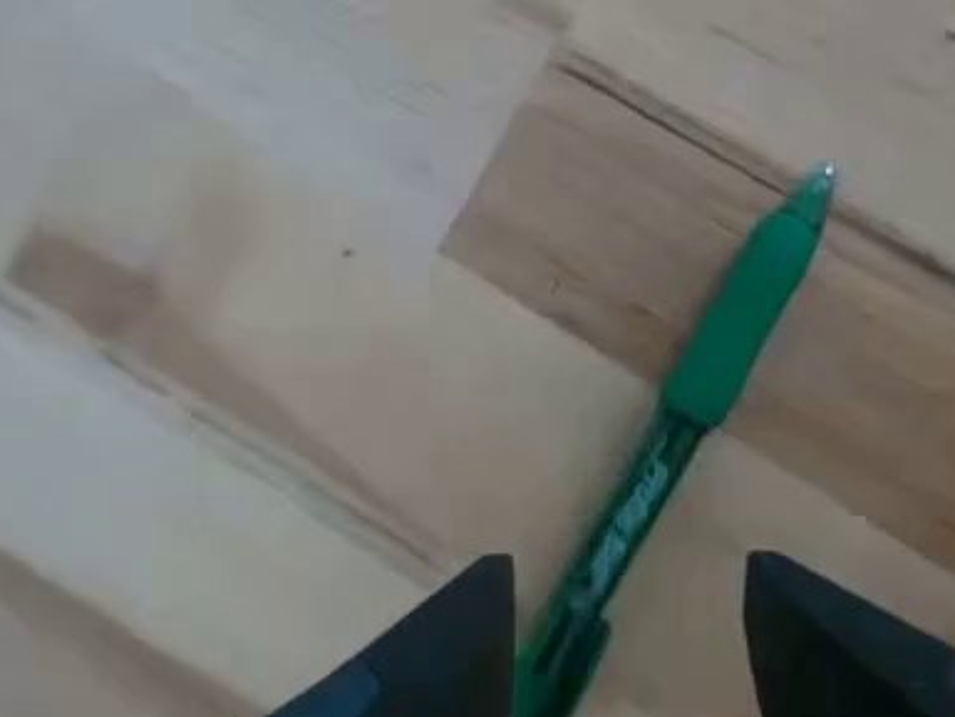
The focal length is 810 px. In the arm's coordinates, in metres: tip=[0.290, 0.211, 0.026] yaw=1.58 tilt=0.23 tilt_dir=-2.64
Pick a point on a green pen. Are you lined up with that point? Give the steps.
Green pen: at (685, 447)
Spot straight below the gripper: (644, 527)
Offset right in the picture: about 0.007 m
Offset up in the picture: about 0.014 m
Picture right, in the arm's axes = (cos(yaw), sin(yaw)) = (cos(1.58), sin(1.58)) = (-0.009, 1.000)
Picture up, in the arm's axes = (-sin(yaw), cos(yaw)) = (-1.000, -0.009)
Move = offset right * picture right + offset up * picture up = 0.007 * (-0.009, 1.000) + 0.014 * (-1.000, -0.009) = (-0.014, 0.007) m
New position = tip + move = (0.290, 0.211) + (-0.014, 0.007) = (0.276, 0.218) m
Distance to move = sqrt((-0.014)^2 + 0.007^2) = 0.016 m
Lined up (within 0.02 m)? 0.016 < 0.02, so yes
